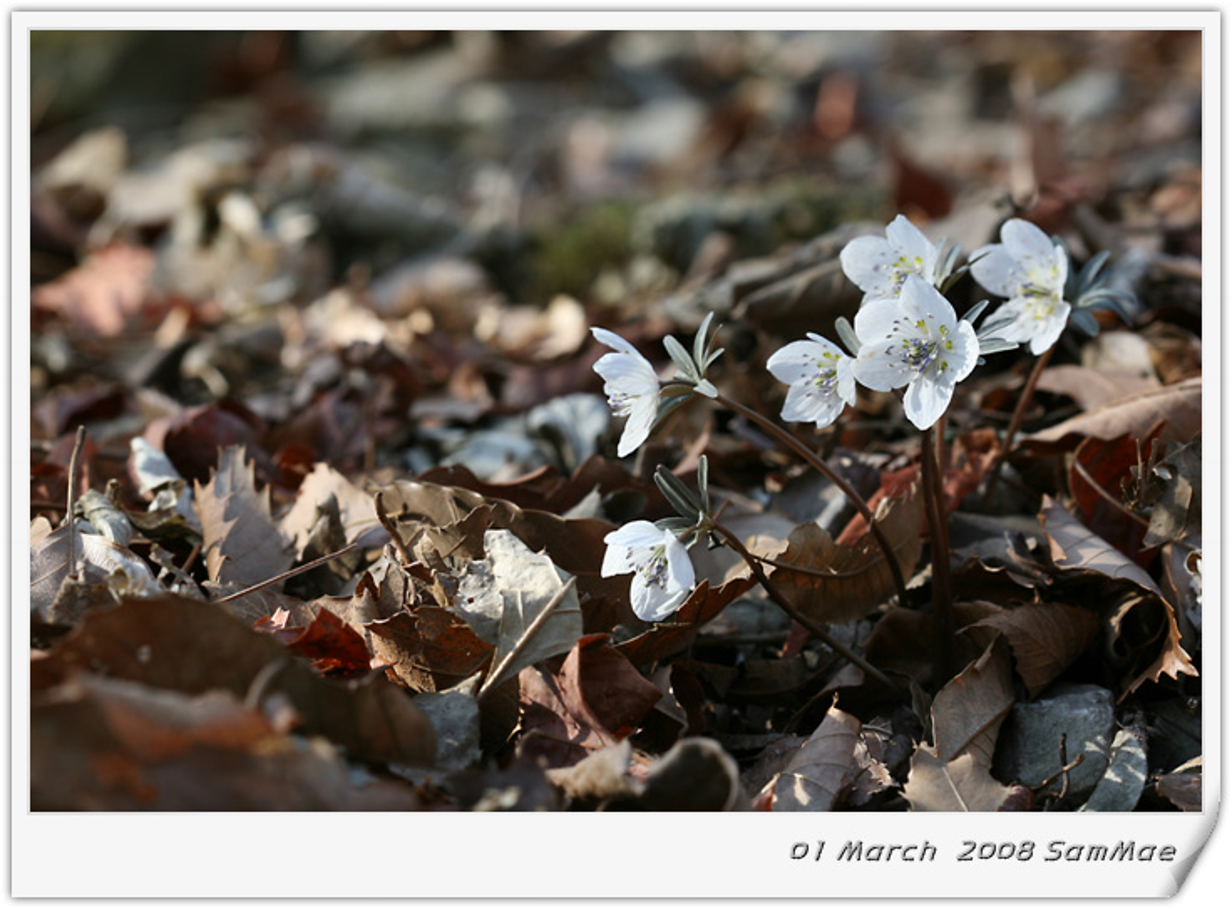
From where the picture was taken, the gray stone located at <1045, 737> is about 27.4 cm away.
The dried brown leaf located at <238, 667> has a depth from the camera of 22.9 cm.
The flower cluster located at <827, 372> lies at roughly 25.7 cm from the camera.
